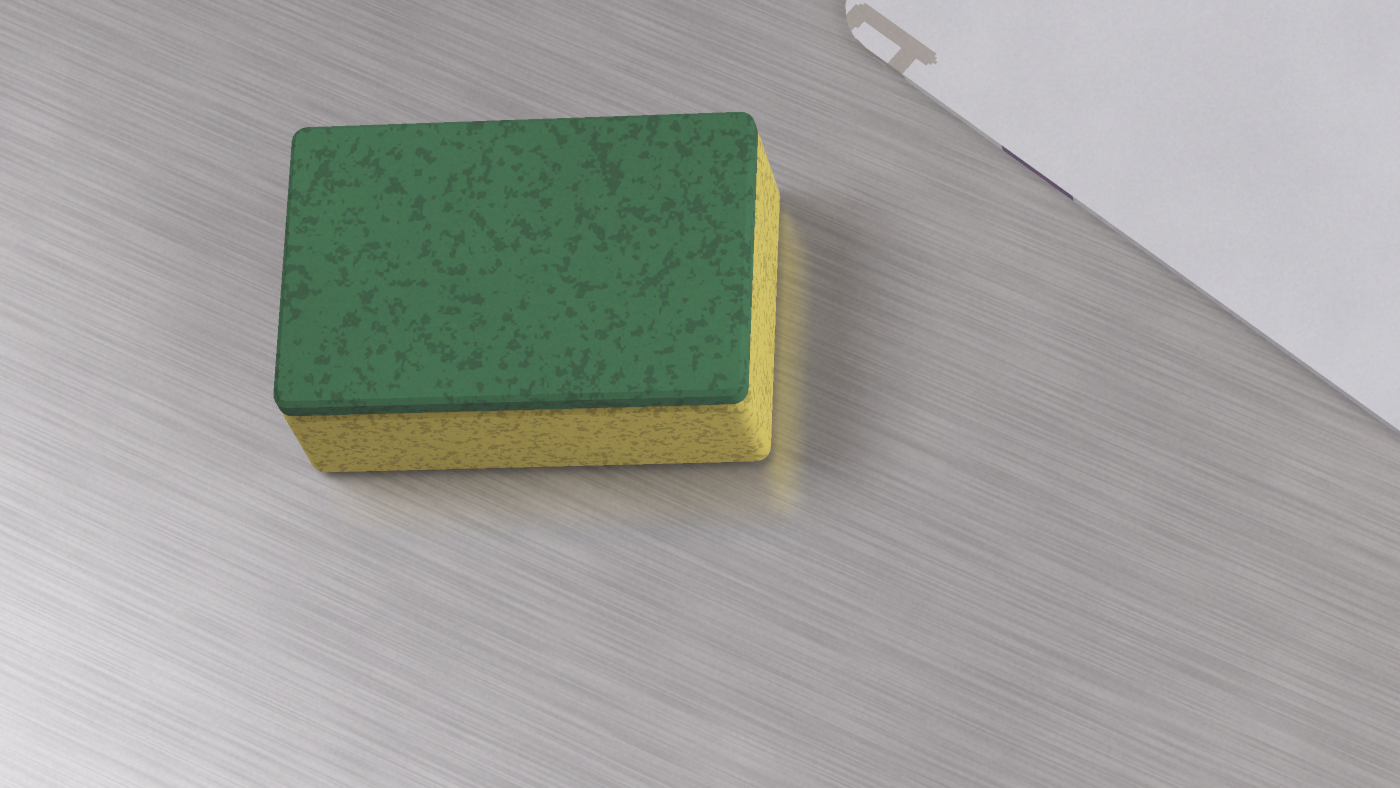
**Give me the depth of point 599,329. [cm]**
about 105.3 cm

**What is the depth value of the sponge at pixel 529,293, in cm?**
about 105.8 cm

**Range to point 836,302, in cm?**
about 108.6 cm

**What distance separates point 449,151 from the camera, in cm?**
about 107.2 cm

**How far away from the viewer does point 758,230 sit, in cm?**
about 106.6 cm

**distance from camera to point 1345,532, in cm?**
about 105.1 cm

